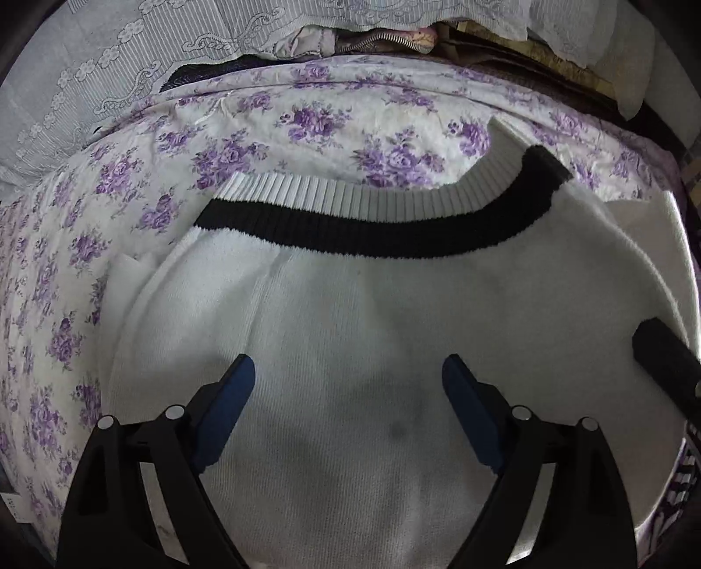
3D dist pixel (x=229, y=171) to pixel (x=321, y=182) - 10.4 cm
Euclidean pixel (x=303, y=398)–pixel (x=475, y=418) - 8.1 cm
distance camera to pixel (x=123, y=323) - 14.3 cm
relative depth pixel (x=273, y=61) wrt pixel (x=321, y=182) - 12.4 cm
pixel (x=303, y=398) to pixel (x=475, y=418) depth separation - 4.9 cm
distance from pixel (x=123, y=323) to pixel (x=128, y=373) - 4.5 cm
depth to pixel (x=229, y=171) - 21.0 cm
